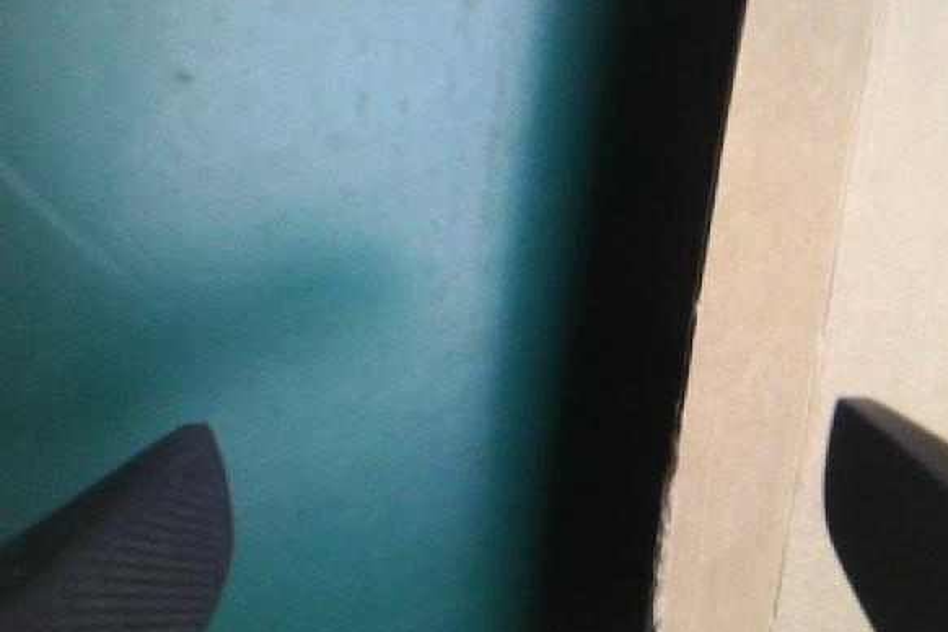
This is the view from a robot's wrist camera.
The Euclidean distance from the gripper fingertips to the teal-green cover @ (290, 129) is 9.2 centimetres.
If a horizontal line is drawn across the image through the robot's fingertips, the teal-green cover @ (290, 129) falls above it.
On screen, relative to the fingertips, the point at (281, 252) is higher.
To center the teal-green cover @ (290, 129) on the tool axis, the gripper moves 4.8 centimetres to the left and 3.7 centimetres up.
